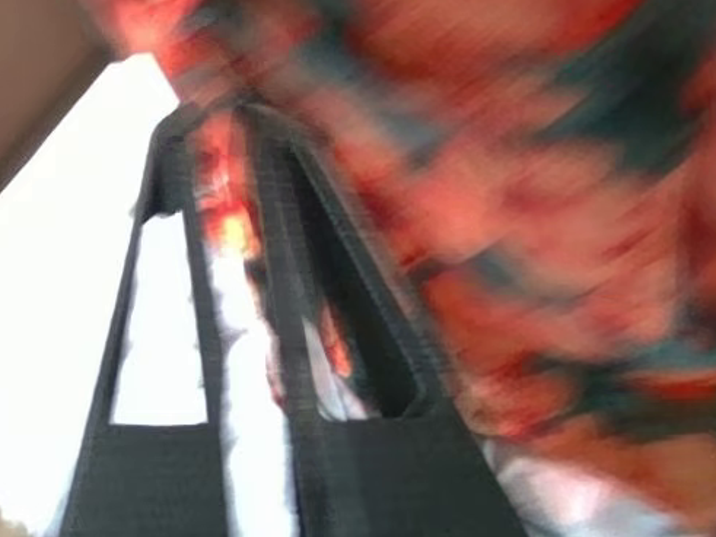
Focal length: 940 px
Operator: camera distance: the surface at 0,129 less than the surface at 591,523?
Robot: No.
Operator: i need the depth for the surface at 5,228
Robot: 0.92 metres.
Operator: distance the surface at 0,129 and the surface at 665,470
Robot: 1.49 metres.
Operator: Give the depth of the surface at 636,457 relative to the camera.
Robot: 0.63 metres.
